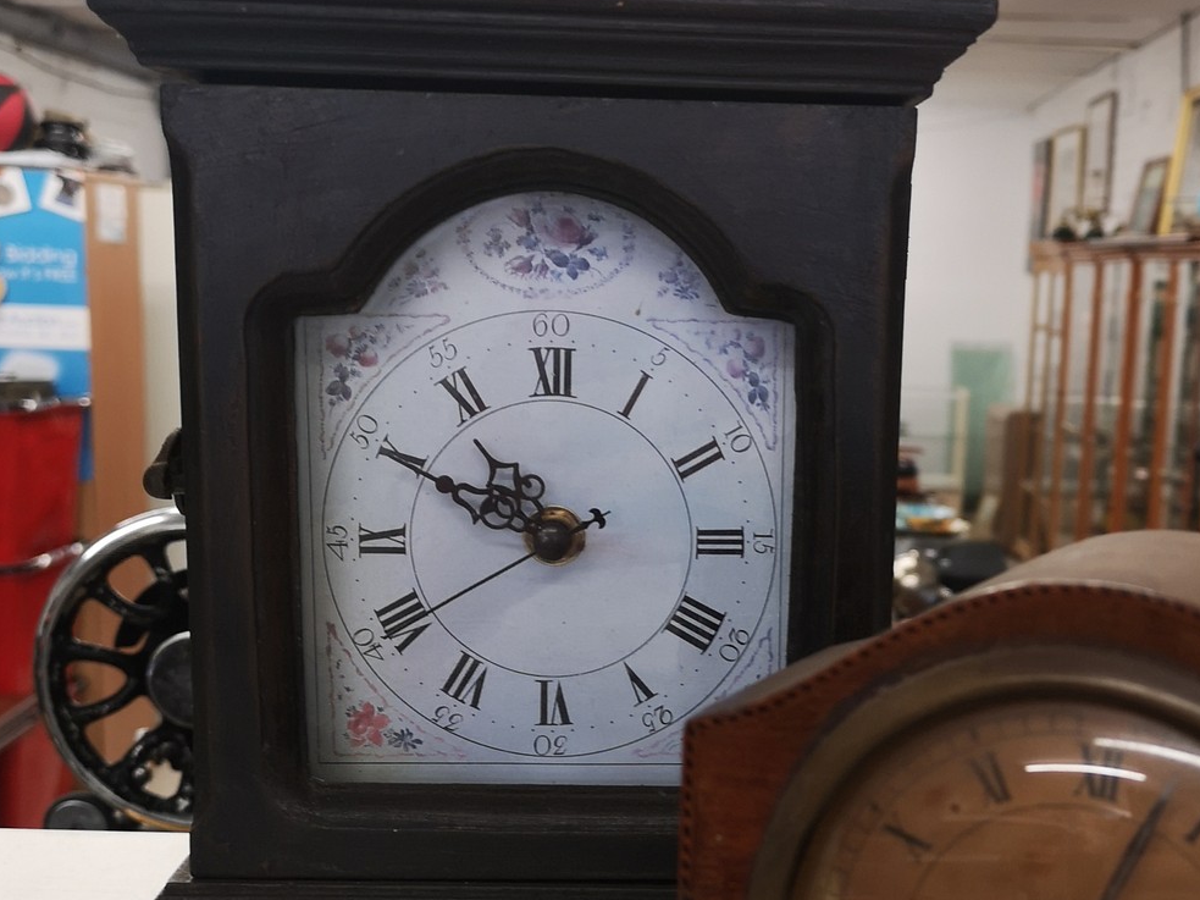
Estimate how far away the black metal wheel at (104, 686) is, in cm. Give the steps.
Edges: (146, 510), (158, 828)
Physical size ~ 19.0 cm
Apparent size = sqrt((158 - 146)**2 + (828 - 510)**2) = 318 px
Focal length ~ 1710 px
Depth = focal length * physical size / apparent size = 1710 * 19.0 / 318 = 102.2 cm
